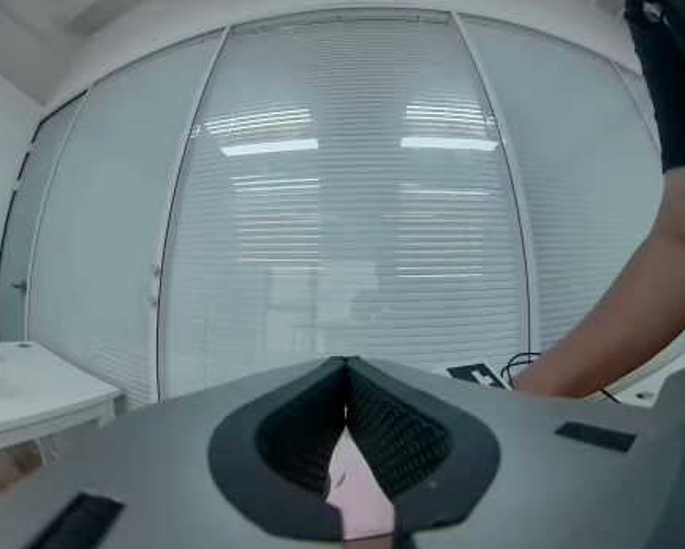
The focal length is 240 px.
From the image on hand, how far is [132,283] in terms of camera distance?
667mm

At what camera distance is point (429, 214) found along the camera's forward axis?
615mm

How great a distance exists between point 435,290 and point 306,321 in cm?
34.7

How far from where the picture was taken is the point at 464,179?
61.3 cm

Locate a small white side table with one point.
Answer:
(21, 388)

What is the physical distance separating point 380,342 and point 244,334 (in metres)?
0.37

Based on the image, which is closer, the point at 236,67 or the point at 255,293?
the point at 255,293

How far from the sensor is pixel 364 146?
25.46 inches

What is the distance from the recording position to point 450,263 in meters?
0.60

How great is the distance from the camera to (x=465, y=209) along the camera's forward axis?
60.6 cm

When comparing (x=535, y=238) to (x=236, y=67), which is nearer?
(x=535, y=238)

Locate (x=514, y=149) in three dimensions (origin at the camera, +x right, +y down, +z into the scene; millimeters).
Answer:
(558, -385, 601)

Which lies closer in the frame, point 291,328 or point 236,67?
point 291,328

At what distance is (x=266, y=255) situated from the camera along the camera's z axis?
64.8cm

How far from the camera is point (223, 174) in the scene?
0.68m

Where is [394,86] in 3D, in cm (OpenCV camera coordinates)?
(18.1, -63.9, 65.6)

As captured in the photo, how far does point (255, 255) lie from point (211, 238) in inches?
6.40

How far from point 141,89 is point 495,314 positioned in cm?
174.6
